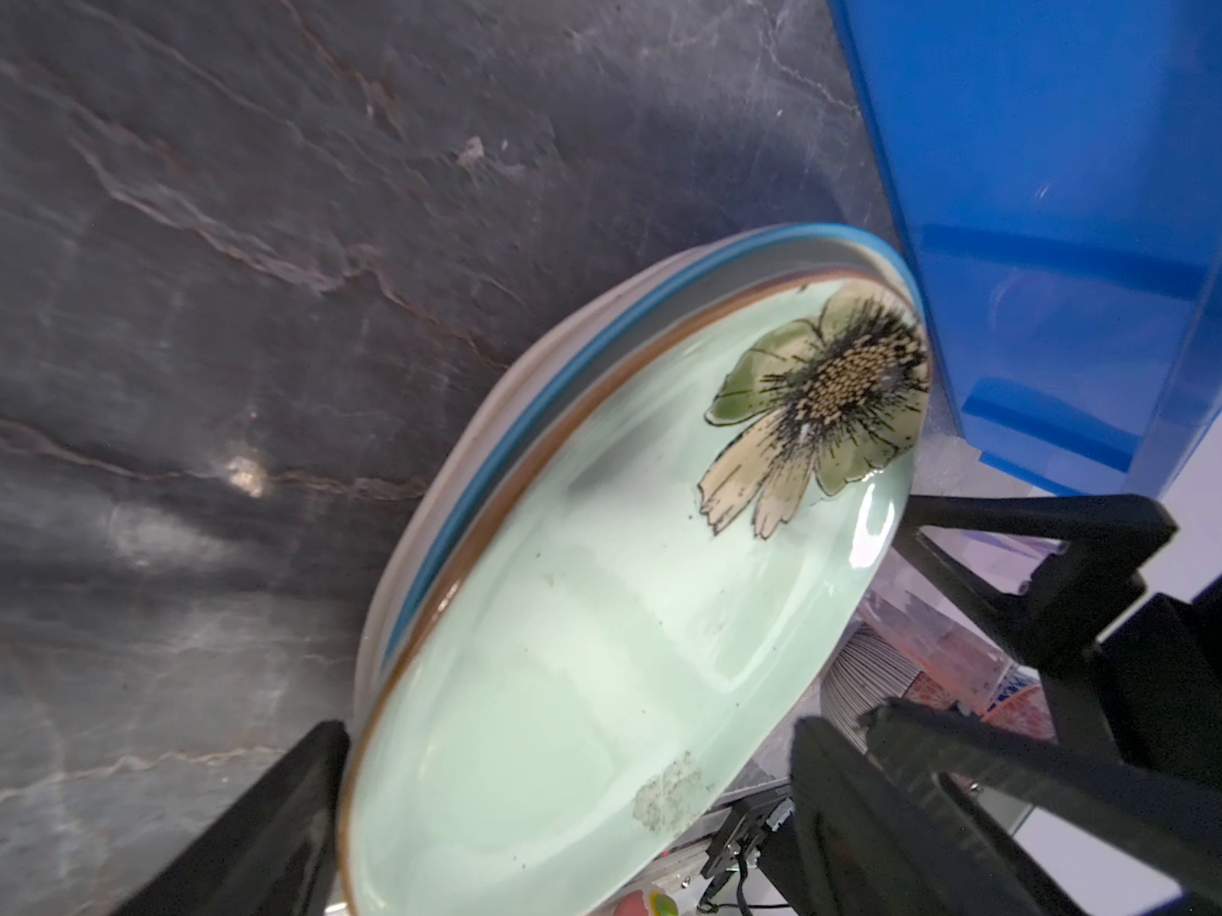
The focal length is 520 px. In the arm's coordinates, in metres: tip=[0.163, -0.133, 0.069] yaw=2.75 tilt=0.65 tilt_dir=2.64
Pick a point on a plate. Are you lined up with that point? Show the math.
Plate: at (638, 606)
Spot straight below the gripper: (419, 568)
Gap right in the picture ≈ 0.053 m
Gap up in the picture ≈ -0.023 m
Picture right, in the arm's axes = (cos(yaw), sin(yaw)) = (cos(2.75), sin(2.75)) = (-0.924, 0.382)
Picture up, in the arm's axes = (-sin(yaw), cos(yaw)) = (-0.382, -0.924)
Move = gap right · picture right + gap up · picture up = 0.053 · (-0.924, 0.382) + (-0.023) · (-0.382, -0.924) = (-0.040, 0.041) m
Target = tip + move = (0.163, -0.133) + (-0.040, 0.041) = (0.123, -0.092) m
Distance to move = √((-0.040)² + 0.041²) = 0.057 m
Lined up (within 0.02 m)? 0.057 ≥ 0.02, so no
